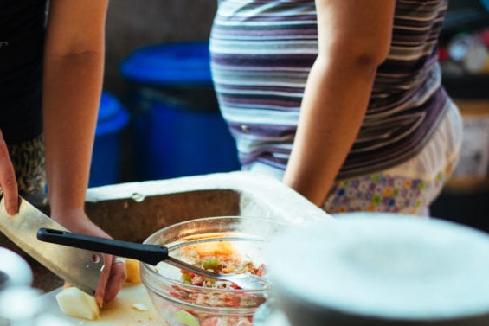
> Of the two, the clay pot lid near (x=397, y=268) and the glass bowl near (x=209, y=297), which one is farther back?
The glass bowl.
> Is the blue plastic barrel near (x=176, y=112) more than 5 feet from where the picture was taken? (Y/N)
Y.
> How far is the clay pot lid near (x=397, y=268) located from the glass bowl near (x=209, y=297) in feet?
1.7 feet.
